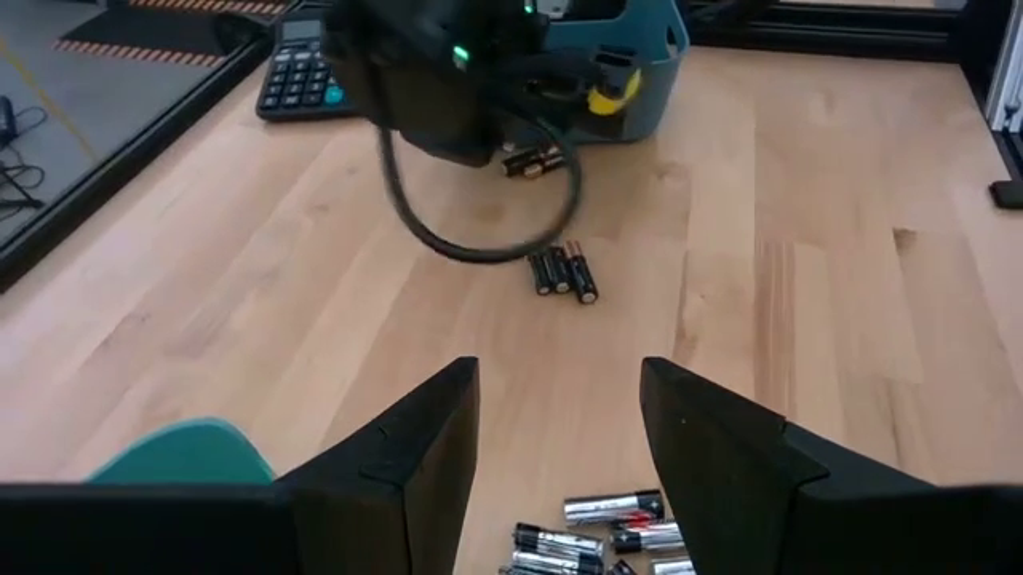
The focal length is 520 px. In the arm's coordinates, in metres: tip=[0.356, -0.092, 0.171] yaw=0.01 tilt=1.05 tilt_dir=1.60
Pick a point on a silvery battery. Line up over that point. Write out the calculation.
Silvery battery: pixel (560, 543)
Going straight down, the gripper lands at: (553, 573)
Gap right in the image: about 0.004 m
Gap up in the image: about 0.011 m
Image right, in the arm's axes = (cos(yaw), sin(yaw)) = (cos(0.01), sin(0.01)) = (1.000, 0.010)
Image up, in the arm's axes = (-sin(yaw), cos(yaw)) = (-0.010, 1.000)
Move = gap right * image right + gap up * image up = 0.004 * (1.000, 0.010) + 0.011 * (-0.010, 1.000) = (0.004, 0.011) m
New position = tip + move = (0.356, -0.092) + (0.004, 0.011) = (0.360, -0.081) m
Distance to move = sqrt(0.004^2 + 0.011^2) = 0.012 m
Lined up to begin with (within 0.02 m)? 0.012 < 0.02, so yes
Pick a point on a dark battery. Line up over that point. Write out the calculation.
Dark battery: pixel (581, 278)
Going straight down, the gripper lands at: (553, 573)
Gap right in the image: about 0.027 m
Gap up in the image: about 0.175 m
Image right, in the arm's axes = (cos(yaw), sin(yaw)) = (cos(0.01), sin(0.01)) = (1.000, 0.010)
Image up, in the arm's axes = (-sin(yaw), cos(yaw)) = (-0.010, 1.000)
Move = gap right * image right + gap up * image up = 0.027 * (1.000, 0.010) + 0.175 * (-0.010, 1.000) = (0.025, 0.175) m
New position = tip + move = (0.356, -0.092) + (0.025, 0.175) = (0.381, 0.083) m
Distance to move = sqrt(0.025^2 + 0.175^2) = 0.177 m
Lined up to begin with (within 0.02 m)? 0.177 >= 0.02, so no
